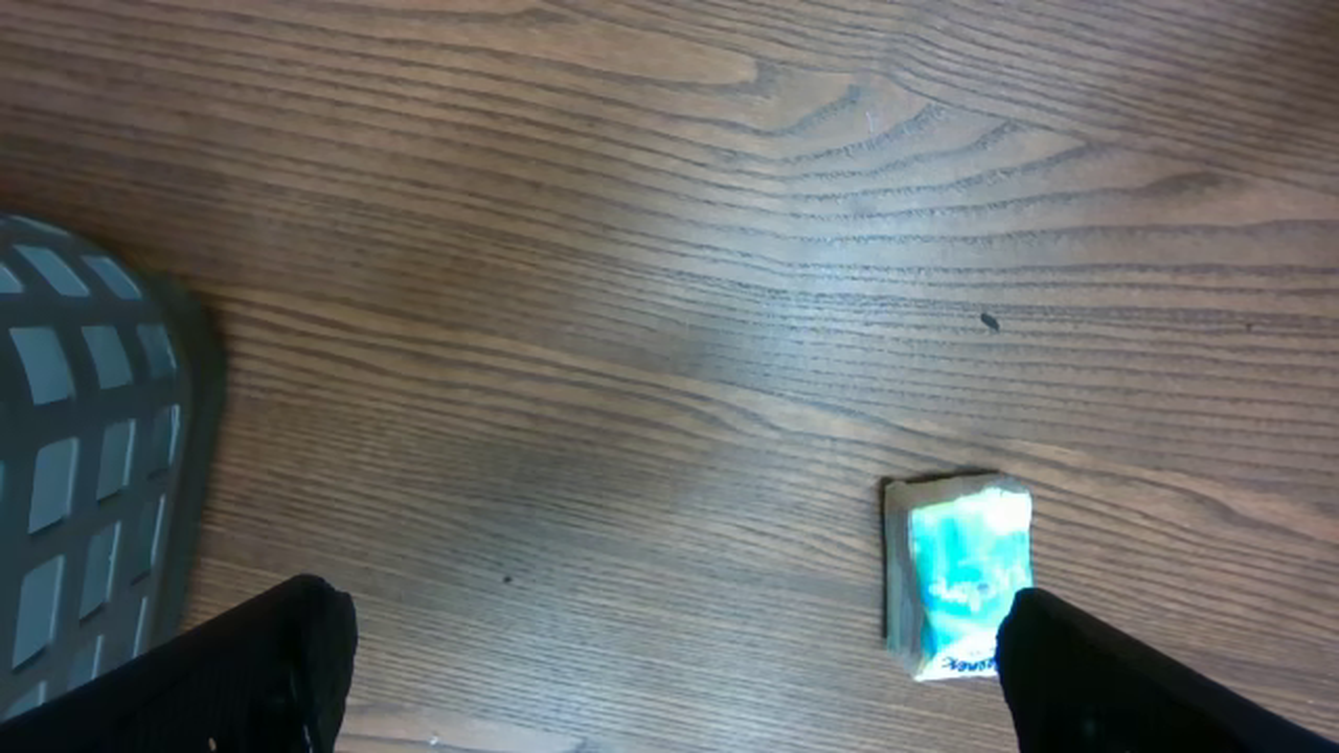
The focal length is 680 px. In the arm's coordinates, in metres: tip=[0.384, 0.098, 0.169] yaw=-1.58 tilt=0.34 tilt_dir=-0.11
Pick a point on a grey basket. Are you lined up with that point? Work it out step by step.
Grey basket: at (109, 346)
Where the gripper would land: (654, 410)
Gap right in the picture ≈ -0.150 m
Gap up in the picture ≈ 0.031 m
Picture right, in the arm's axes = (cos(yaw), sin(yaw)) = (cos(-1.58), sin(-1.58)) = (-0.009, -1.000)
Picture up, in the arm's axes = (-sin(yaw), cos(yaw)) = (1.000, -0.009)
Move = gap right × picture right + gap up × picture up = -0.150 × (-0.009, -1.000) + 0.031 × (1.000, -0.009) = (0.032, 0.150) m
Target = tip + move = (0.384, 0.098) + (0.032, 0.150) = (0.416, 0.248) m
Distance to move = √(0.032² + 0.150²) = 0.153 m
Lined up (within 0.02 m)? 0.153 ≥ 0.02, so no
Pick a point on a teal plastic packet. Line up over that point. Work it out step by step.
Teal plastic packet: at (955, 519)
Where the gripper would land: (654, 410)
Gap right in the picture ≈ 0.110 m
Gap up in the picture ≈ -0.035 m
Picture right, in the arm's axes = (cos(yaw), sin(yaw)) = (cos(-1.58), sin(-1.58)) = (-0.009, -1.000)
Picture up, in the arm's axes = (-sin(yaw), cos(yaw)) = (1.000, -0.009)
Move = gap right × picture right + gap up × picture up = 0.110 × (-0.009, -1.000) + (-0.035) × (1.000, -0.009) = (-0.036, -0.110) m
Target = tip + move = (0.384, 0.098) + (-0.036, -0.110) = (0.348, -0.012) m
Distance to move = √((-0.036)² + (-0.110)²) = 0.116 m
Lined up before the move (within 0.02 m)? 0.116 ≥ 0.02, so no
